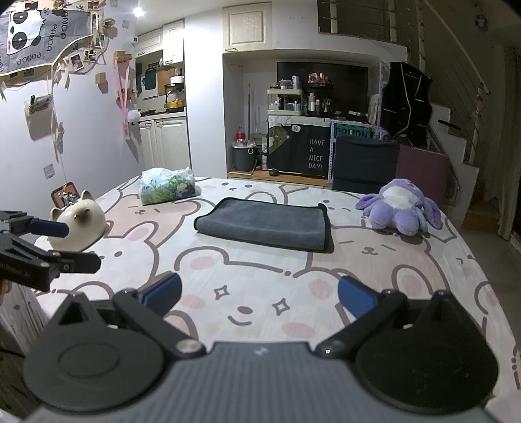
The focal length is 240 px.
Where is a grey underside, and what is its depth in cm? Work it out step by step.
Pixel: (256, 222)
Edge pixels: (201, 217), (325, 230)
Span in the image = sqrt((325 - 201)^2 + (230 - 217)^2) = 125 px
True span ≈ 28.7 cm
Depth = focal length * true span / span in the image = 240 * 28.7 / 125 = 55.1 cm
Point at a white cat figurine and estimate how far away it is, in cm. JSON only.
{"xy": [85, 221], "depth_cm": 48.2}
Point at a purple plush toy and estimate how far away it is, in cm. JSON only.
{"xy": [397, 207], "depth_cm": 52.6}
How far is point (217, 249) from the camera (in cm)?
50.1
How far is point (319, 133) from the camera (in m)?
2.108
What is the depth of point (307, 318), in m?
0.344
